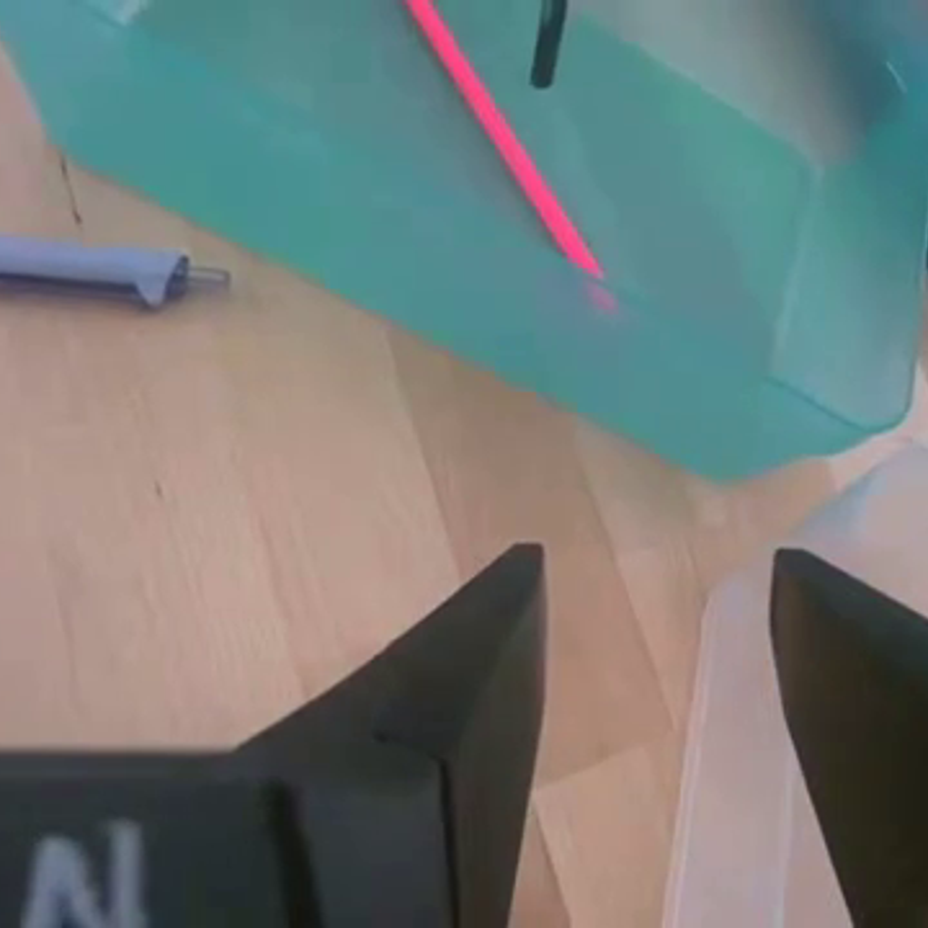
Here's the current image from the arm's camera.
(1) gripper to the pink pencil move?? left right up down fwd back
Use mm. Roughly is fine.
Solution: Move the gripper 26 millimetres left, 41 millimetres up and 207 millimetres forward.
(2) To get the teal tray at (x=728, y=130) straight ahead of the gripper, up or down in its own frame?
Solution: In the end effector's frame, the vertical direction toward the teal tray at (x=728, y=130) is up.
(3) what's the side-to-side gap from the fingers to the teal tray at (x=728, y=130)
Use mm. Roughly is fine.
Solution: Something like 51 millimetres right.
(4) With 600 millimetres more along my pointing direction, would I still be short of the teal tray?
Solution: nope
